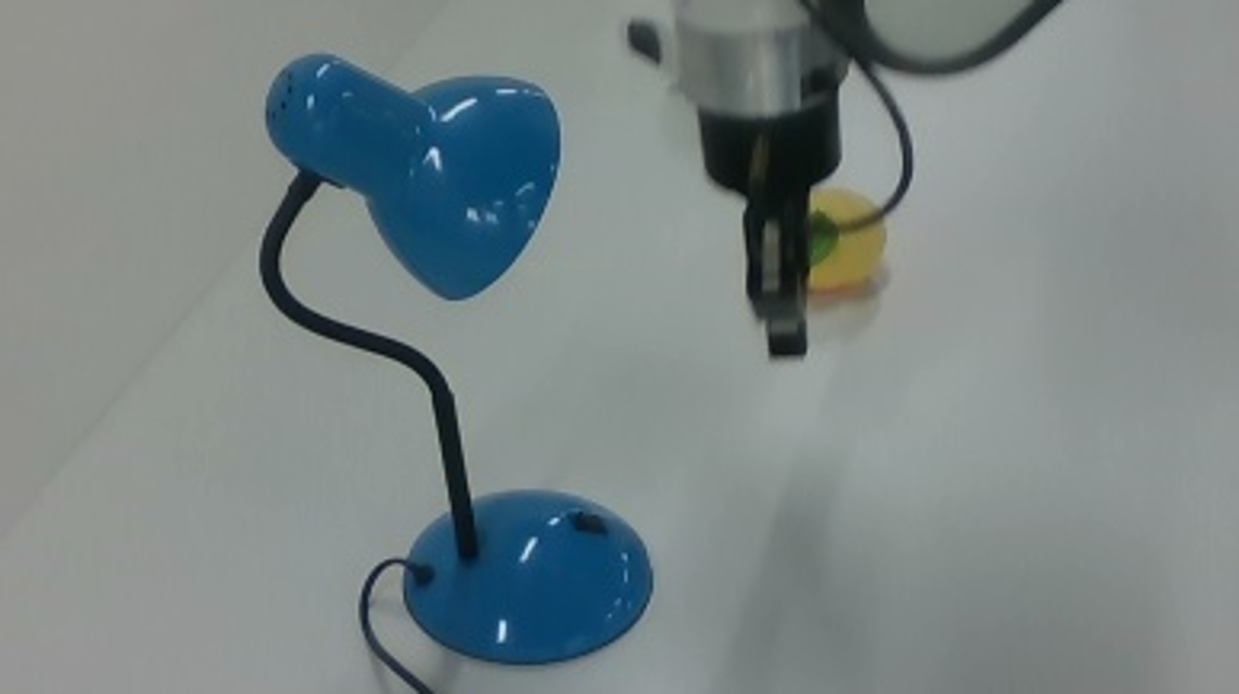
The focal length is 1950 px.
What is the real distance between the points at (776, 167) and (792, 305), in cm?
7.9
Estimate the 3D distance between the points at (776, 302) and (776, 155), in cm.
8.2
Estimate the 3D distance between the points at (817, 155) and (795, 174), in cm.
1.5
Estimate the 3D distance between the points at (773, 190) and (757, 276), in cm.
4.7
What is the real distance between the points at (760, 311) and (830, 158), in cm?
9.3
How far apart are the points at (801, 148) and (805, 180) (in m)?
0.020
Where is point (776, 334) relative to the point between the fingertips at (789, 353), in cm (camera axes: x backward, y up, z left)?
2.4, 1.0, 1.0
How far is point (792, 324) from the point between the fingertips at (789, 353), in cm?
3.4
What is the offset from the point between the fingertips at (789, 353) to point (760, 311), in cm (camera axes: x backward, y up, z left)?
6.9, 2.0, 2.5
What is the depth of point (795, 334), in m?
1.101
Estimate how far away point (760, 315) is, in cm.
106.4
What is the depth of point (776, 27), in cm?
95.1
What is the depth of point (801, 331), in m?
1.107
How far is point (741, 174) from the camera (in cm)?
101.5
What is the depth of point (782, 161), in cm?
100.5
